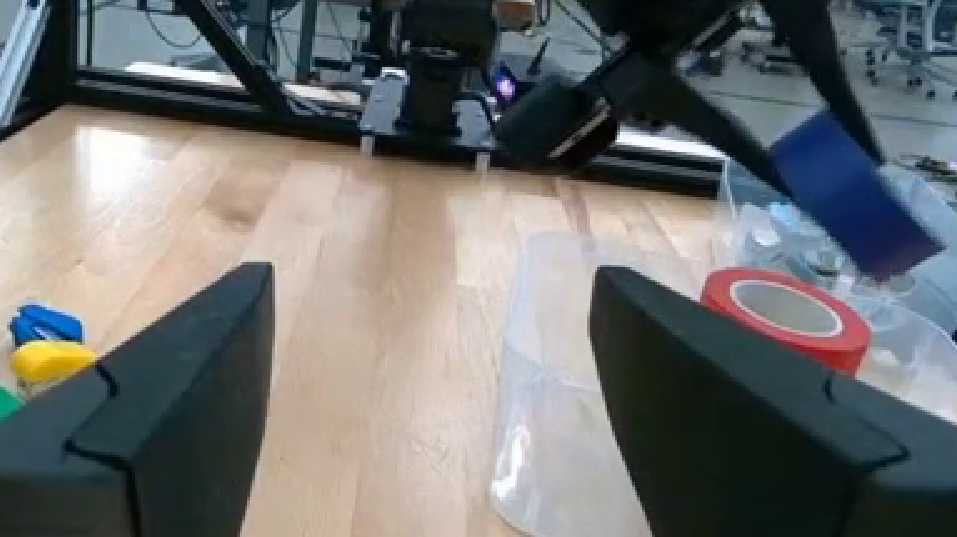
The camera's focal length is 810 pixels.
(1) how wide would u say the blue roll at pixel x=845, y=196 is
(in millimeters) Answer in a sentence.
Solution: I'd estimate 24 mm.
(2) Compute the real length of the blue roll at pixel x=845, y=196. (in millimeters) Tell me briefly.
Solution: Maybe 60 mm.
